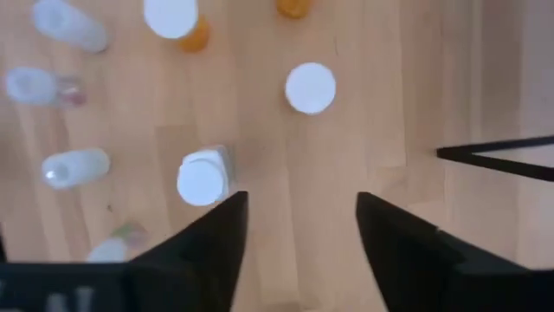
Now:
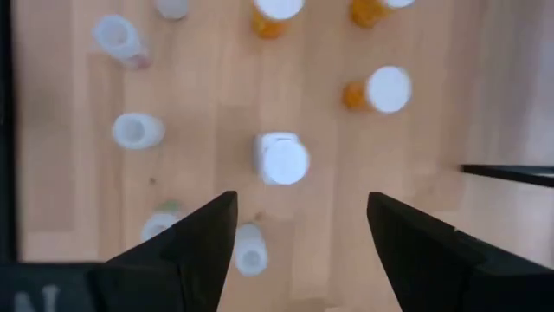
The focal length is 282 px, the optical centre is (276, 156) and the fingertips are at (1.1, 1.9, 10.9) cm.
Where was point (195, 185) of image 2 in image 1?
[149, 206]
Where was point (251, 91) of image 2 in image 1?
[186, 108]
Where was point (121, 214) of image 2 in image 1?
[87, 241]
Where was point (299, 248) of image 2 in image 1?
[263, 255]
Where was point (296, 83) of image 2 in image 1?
[230, 91]
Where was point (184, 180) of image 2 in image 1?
[139, 202]
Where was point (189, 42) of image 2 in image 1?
[117, 71]
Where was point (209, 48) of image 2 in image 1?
[138, 73]
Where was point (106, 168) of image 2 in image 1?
[66, 202]
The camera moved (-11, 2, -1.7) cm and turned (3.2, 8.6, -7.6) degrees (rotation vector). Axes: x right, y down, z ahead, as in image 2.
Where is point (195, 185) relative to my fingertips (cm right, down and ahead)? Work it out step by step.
Same point in image 1: (149, 206)
Lens distortion: small
With the camera's turn undone = (149, 206) rotated by (-3.2, -8.6, 7.6) degrees = (85, 206)
Parallax in x = 85 - 195 = -110 px
Pixels from centre = 85 - 276 = -191 px
Depth = (focal length * move right - pixels from centre * move ahead) / parallax = (282 * (-11) - (-191) * (-1.7)) / (-110) = (-3102 - 324.7) / (-110) = -3426.7 / (-110) = 31.2 cm
Right of the camera = (x - centre x) * depth / focal length = (195 - 276) * 31.2 / 282 = -9.0 cm
Down from the camera = (y - centre y) * depth / focal length = (185 - 156) * 31.2 / 282 = 3.2 cm
From the fingertips = (right, down, depth) - fingertips = (-9.0, 3.2, 31.2) - (1.1, 1.9, 10.9) = (-10.1, 1.3, 20.3) cm
Would closing now pinch that exact spot? no
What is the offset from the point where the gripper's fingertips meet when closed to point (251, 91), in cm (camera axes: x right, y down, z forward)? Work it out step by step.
Same point in image 1: (186, 108)
Lens distortion: small
With the camera's turn undone = (186, 108) rotated by (-3.2, -8.6, 7.6) degrees = (145, 107)
Parallax in x = 145 - 251 = -106 px
Pixels from centre = 145 - 276 = -131 px
Depth = (focal length * move right - pixels from centre * move ahead) / parallax = (282 * (-11) - (-131) * (-1.7)) / (-106) = (-3102 - 222.7) / (-106) = -3324.7 / (-106) = 31.4 cm
Right of the camera = (x - centre x) * depth / focal length = (251 - 276) * 31.4 / 282 = -2.8 cm
Down from the camera = (y - centre y) * depth / focal length = (91 - 156) * 31.4 / 282 = -7.2 cm
From the fingertips = (right, down, depth) - fingertips = (-2.8, -7.2, 31.4) - (1.1, 1.9, 10.9) = (-3.9, -9.1, 20.5) cm
Would closing now pinch that exact spot? no
